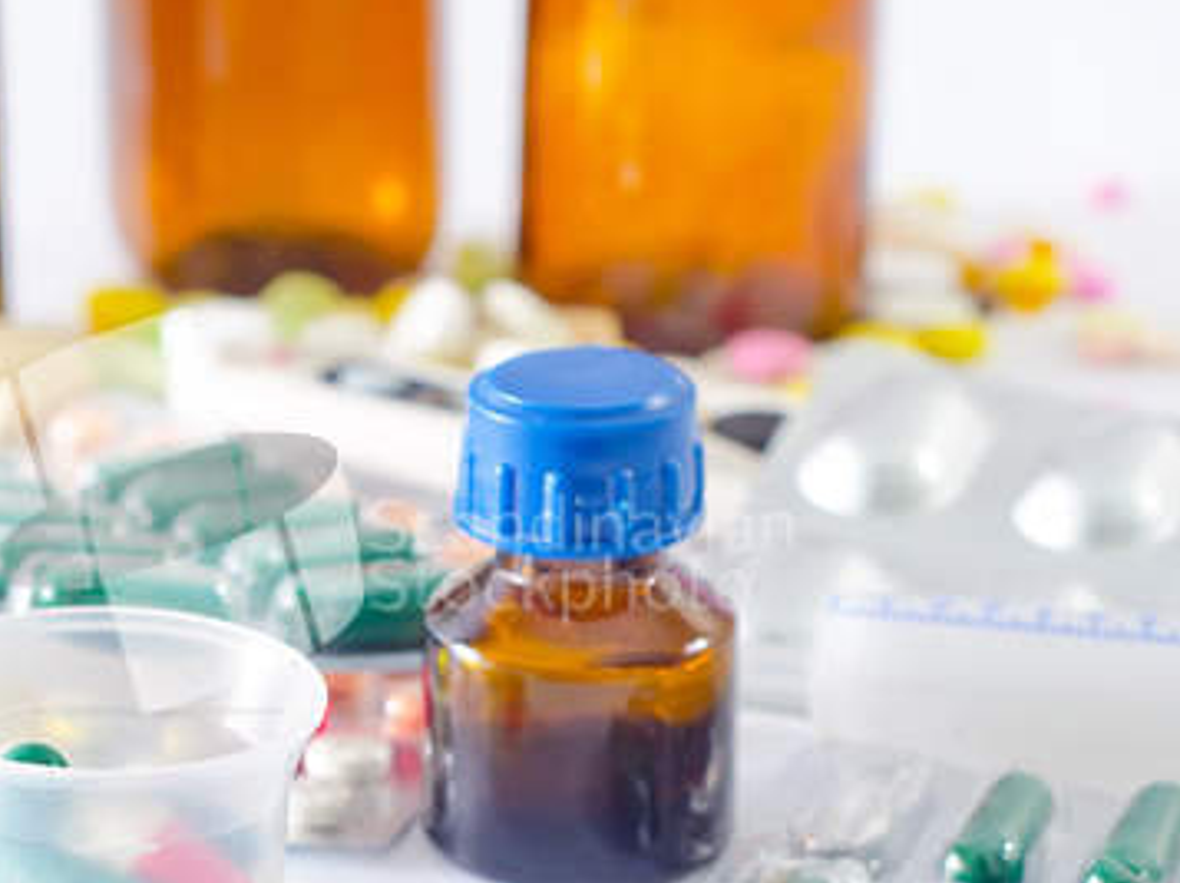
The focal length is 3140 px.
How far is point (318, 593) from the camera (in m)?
0.335
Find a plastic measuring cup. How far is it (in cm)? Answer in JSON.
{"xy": [100, 831], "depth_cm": 27.4}
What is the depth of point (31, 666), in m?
0.298
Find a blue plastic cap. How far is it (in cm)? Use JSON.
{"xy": [583, 454], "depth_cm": 28.4}
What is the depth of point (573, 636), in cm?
29.9
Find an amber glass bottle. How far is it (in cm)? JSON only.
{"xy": [576, 633], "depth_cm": 29.9}
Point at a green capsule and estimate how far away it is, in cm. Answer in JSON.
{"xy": [127, 587], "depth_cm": 32.8}
